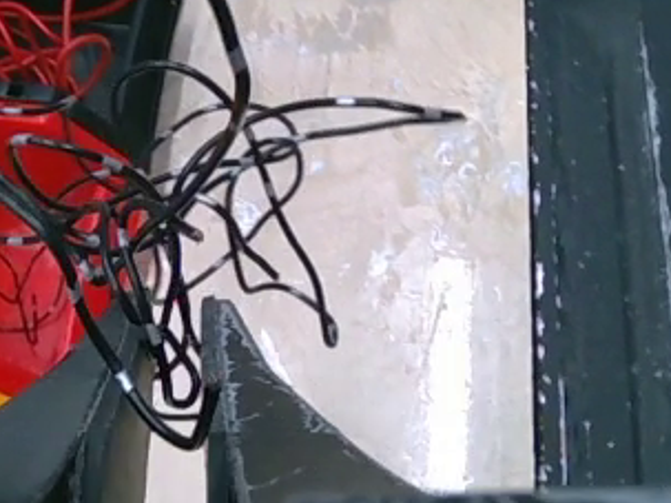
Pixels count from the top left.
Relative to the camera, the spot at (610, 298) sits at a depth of 43 centimeters.
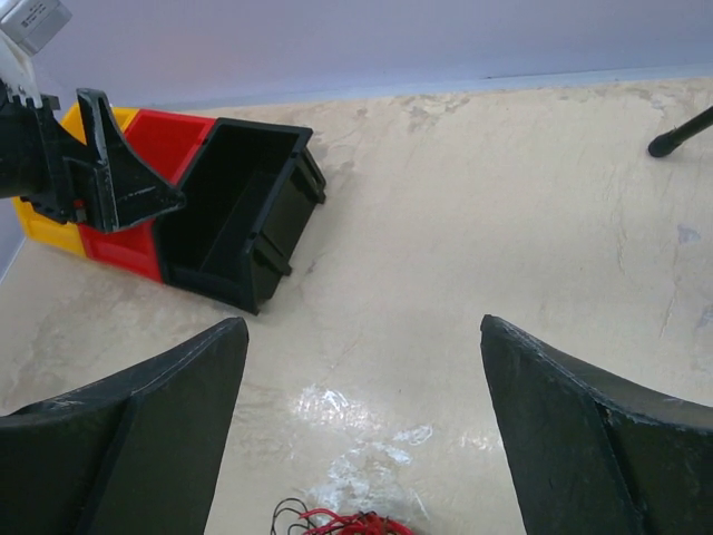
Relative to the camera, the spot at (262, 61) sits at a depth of 56 centimeters.
